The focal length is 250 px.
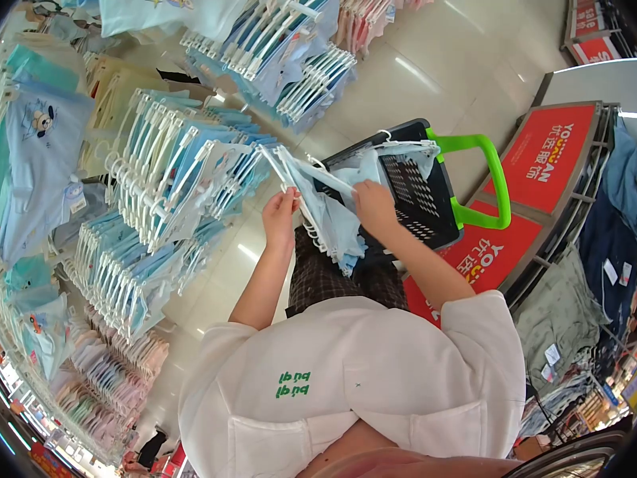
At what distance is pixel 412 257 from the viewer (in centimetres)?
41.8

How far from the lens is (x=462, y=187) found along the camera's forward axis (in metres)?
1.268

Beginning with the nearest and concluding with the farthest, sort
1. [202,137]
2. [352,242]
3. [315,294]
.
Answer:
[202,137] → [315,294] → [352,242]

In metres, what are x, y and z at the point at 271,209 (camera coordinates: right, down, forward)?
(-0.088, -0.054, 0.449)

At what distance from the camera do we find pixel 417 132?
63.2 cm

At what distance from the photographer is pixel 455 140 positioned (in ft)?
1.640

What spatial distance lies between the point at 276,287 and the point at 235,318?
0.097 meters

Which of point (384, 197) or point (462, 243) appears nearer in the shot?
point (384, 197)

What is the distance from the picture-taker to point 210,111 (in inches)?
24.85

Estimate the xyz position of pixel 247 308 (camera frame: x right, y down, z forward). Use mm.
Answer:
(-123, 121, 403)

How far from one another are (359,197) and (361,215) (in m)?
0.035

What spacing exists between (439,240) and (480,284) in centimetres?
26.9

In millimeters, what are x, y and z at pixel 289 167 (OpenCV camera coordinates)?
(-67, -167, 551)

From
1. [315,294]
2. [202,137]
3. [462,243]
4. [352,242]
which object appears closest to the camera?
[202,137]

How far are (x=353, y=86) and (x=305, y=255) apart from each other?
3.118 feet

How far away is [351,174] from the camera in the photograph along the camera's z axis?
62.2 centimetres

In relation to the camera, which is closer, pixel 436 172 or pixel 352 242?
pixel 436 172

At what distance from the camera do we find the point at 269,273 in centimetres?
41.8

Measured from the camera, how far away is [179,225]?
494 millimetres

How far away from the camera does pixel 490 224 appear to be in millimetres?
493

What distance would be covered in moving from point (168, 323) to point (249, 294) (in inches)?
76.12

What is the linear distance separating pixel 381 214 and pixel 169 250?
569mm

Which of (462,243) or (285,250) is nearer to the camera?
(285,250)
